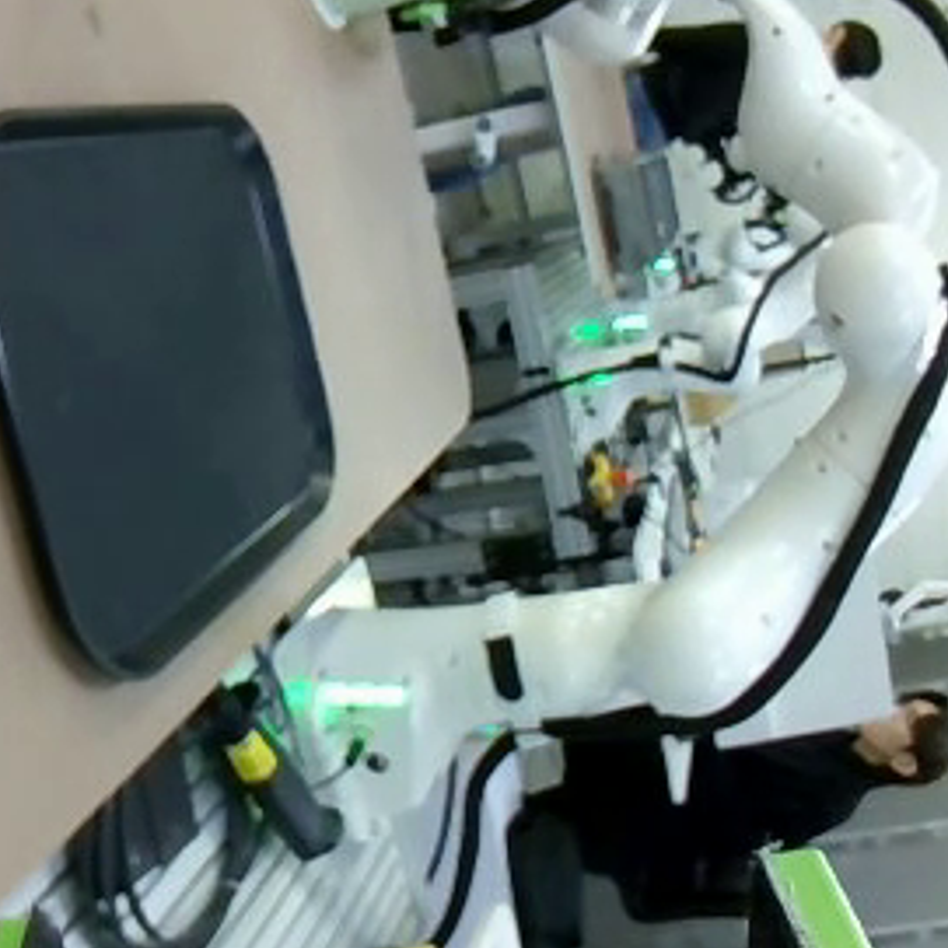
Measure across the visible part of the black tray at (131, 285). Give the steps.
True size ≈ 26.3 cm
Edge pixels: (90, 111), (213, 618)
Size in pixels = √((213 - 90)² + (618 - 111)²) = 522 px
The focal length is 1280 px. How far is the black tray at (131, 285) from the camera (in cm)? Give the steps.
Depth = focal length · true size / size in pixels = 1280 · 26.3 / 522 = 64.5 cm
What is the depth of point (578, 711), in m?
1.069
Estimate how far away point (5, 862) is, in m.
0.473
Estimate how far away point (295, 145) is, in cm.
88.8
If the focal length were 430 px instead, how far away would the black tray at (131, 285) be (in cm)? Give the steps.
Depth = focal length · true size / size in pixels = 430 · 26.3 / 522 = 21.7 cm
